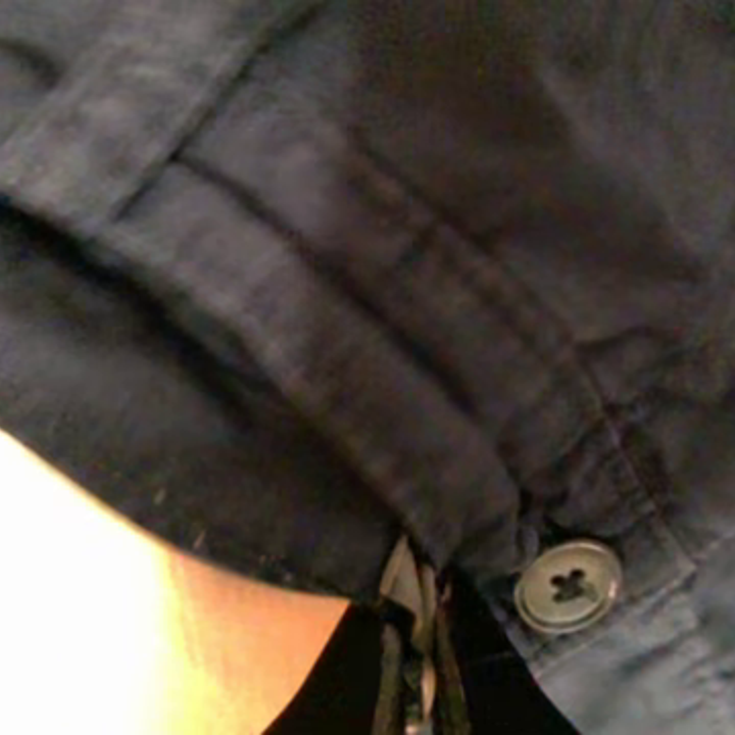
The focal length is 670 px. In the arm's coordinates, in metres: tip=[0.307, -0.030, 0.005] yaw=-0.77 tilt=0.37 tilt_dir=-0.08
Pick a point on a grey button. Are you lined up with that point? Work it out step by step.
Grey button: pixel (568, 584)
Spot straight below the gripper: (387, 557)
Error right in the picture ≈ 0.033 m
Error up in the picture ≈ -0.010 m
Picture right, in the arm's axes = (cos(yaw), sin(yaw)) = (cos(-0.77), sin(-0.77)) = (0.718, -0.696)
Picture up, in the arm's axes = (-sin(yaw), cos(yaw)) = (0.696, 0.718)
Move = error right · picture right + error up · picture up = 0.033 · (0.718, -0.696) + (-0.010) · (0.696, 0.718) = (0.017, -0.030) m
New position = tip + move = (0.307, -0.030) + (0.017, -0.030) = (0.324, -0.060) m
Length of the move = √(0.017² + (-0.030)²) = 0.034 m
Lined up (within 0.02 m)? 0.034 ≥ 0.02, so no
